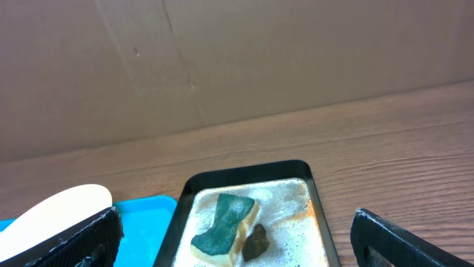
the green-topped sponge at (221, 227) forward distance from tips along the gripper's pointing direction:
0.14 m.
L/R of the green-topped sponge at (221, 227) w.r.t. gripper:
Left.
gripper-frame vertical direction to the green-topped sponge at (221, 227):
Down.
